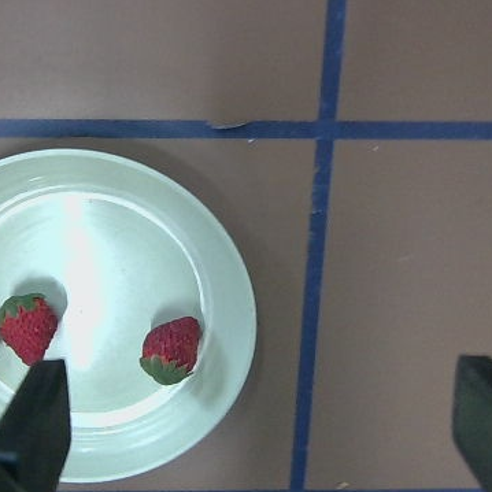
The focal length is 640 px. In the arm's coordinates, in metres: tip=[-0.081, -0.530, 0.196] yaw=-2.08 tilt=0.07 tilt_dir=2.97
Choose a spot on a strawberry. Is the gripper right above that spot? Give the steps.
Strawberry: at (167, 361)
Spot straight below the gripper: (234, 189)
Offset right in the picture ≈ -0.038 m
Offset up in the picture ≈ -0.086 m
Picture right, in the arm's axes = (cos(yaw), sin(yaw)) = (cos(-2.08), sin(-2.08)) = (-0.487, -0.873)
Picture up, in the arm's axes = (-sin(yaw), cos(yaw)) = (0.873, -0.487)
Move = offset right * picture right + offset up * picture up = -0.038 * (-0.487, -0.873) + (-0.086) * (0.873, -0.487) = (-0.057, 0.075) m
New position = tip + move = (-0.081, -0.530) + (-0.057, 0.075) = (-0.138, -0.455) m
Length of the move = sqrt((-0.057)^2 + 0.075^2) = 0.094 m
Lined up (within 0.02 m)? 0.094 >= 0.02, so no
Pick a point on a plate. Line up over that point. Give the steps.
Plate: at (85, 228)
Spot straight below the gripper: (234, 189)
Offset right in the picture ≈ -0.082 m
Offset up in the picture ≈ -0.018 m
Picture right, in the arm's axes = (cos(yaw), sin(yaw)) = (cos(-2.08), sin(-2.08)) = (-0.487, -0.873)
Picture up, in the arm's axes = (-sin(yaw), cos(yaw)) = (0.873, -0.487)
Move = offset right * picture right + offset up * picture up = -0.082 * (-0.487, -0.873) + (-0.018) * (0.873, -0.487) = (0.024, 0.080) m
New position = tip + move = (-0.081, -0.530) + (0.024, 0.080) = (-0.057, -0.450) m
Length of the move = sqrt(0.024^2 + 0.080^2) = 0.084 m
Lined up already (within 0.02 m)? 0.084 >= 0.02, so no
